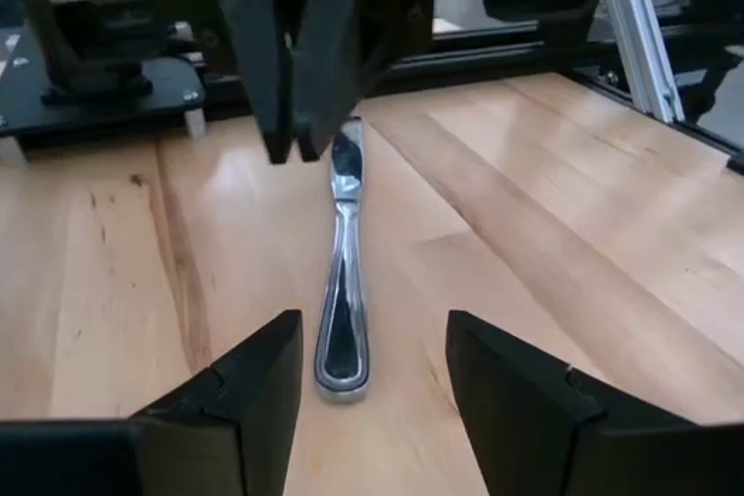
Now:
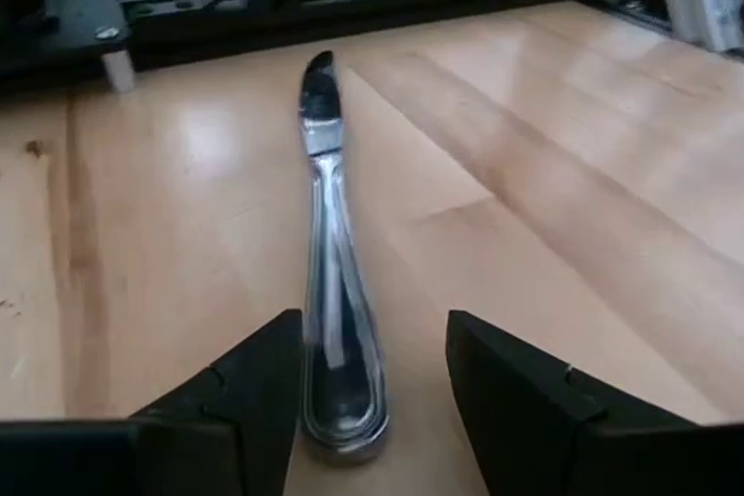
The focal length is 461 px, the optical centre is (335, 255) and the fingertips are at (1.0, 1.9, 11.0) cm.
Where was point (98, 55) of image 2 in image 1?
[182, 112]
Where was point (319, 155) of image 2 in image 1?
[341, 200]
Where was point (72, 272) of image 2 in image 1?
[177, 267]
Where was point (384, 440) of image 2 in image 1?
[367, 390]
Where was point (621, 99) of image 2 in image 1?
[577, 156]
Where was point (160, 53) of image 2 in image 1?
[224, 108]
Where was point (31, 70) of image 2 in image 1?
[132, 121]
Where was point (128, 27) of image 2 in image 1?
[204, 90]
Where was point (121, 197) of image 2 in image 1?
[202, 218]
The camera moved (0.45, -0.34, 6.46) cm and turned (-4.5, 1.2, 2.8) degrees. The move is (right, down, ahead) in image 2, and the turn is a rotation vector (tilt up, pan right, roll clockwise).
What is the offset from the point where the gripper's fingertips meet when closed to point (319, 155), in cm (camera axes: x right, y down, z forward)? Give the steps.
In image 1: (341, 200)
Lens distortion: small
Without the rotation = (341, 200) rotated by (4.5, -1.2, -2.8) degrees = (328, 163)
Shift in x = 328 − 319 = 9 px, too small to triangulate
Depth ≈ 16.8 cm
Right of the camera = (x − centre x) × depth / focal length = (319 − 335) × 16.8 / 461 = -0.6 cm
Down from the camera = (y − centre y) × depth / focal length = (155 − 255) × 16.8 / 461 = -3.6 cm
From the fingertips = (right, down, depth) − fingertips = (-0.6, -3.6, 16.8) − (1.0, 1.9, 11.0) = (-1.6, -5.5, 5.8) cm
Between the fingers? no
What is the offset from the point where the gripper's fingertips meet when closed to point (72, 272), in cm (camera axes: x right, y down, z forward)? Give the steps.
In image 1: (177, 267)
Lens distortion: small
Without the rotation = (177, 267) rotated by (4.5, -1.2, -2.8) degrees = (166, 239)
Shift in x = 166 − 72 = 94 px
Pixels from centre = 166 − 335 = -169 px
Depth = (focal length × move right − pixels from centre × move ahead) / shift = (461 × 0.45 − (-169) × 6.46) / 94 = (207.45 − (-1091.74)) / 94 = 1299.19 / 94 = 13.8 cm
Right of the camera = (x − centre x) × depth / focal length = (72 − 335) × 13.8 / 461 = -7.9 cm
Down from the camera = (y − centre y) × depth / focal length = (272 − 255) × 13.8 / 461 = 0.5 cm
From the fingertips = (right, down, depth) − fingertips = (-7.9, 0.5, 13.8) − (1.0, 1.9, 11.0) = (-8.9, -1.4, 2.8) cm
Between the fingers? no
